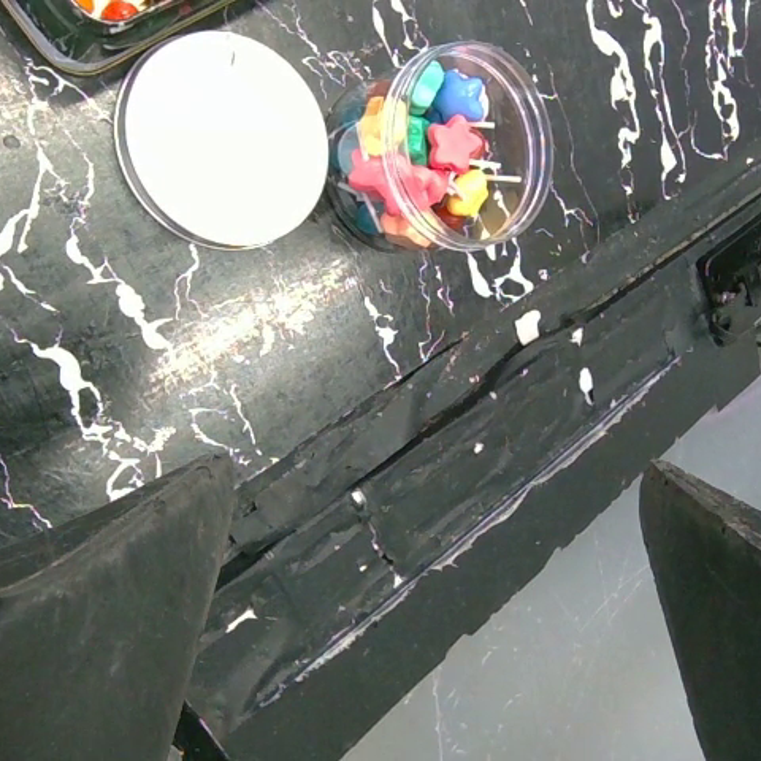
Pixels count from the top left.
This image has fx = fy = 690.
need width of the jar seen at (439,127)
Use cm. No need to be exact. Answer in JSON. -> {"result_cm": 10}
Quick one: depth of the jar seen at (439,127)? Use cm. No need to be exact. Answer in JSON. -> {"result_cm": 29}
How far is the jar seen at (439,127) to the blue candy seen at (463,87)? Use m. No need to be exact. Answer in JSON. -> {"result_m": 0.02}
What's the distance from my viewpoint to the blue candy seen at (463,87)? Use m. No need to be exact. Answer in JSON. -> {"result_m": 0.29}
